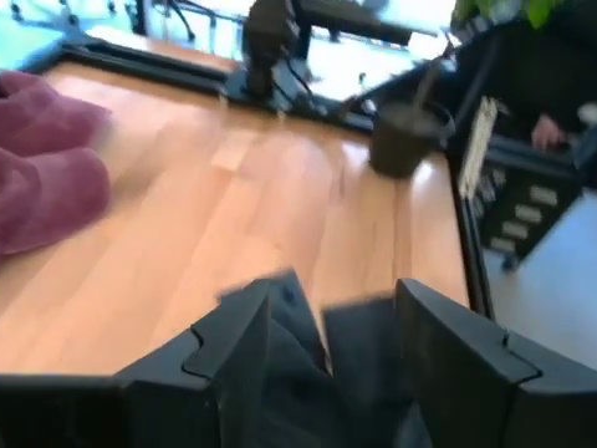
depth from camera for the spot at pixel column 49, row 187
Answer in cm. about 43.9cm
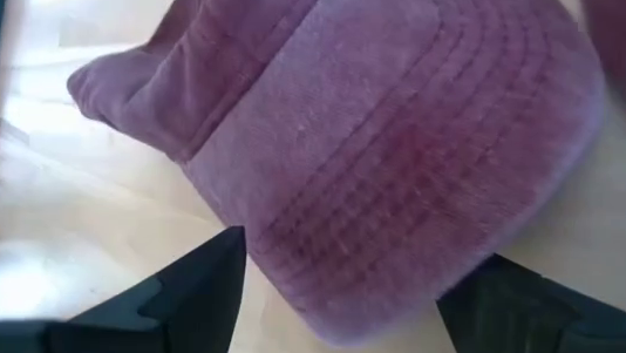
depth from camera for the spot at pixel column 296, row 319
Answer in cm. about 15.1cm
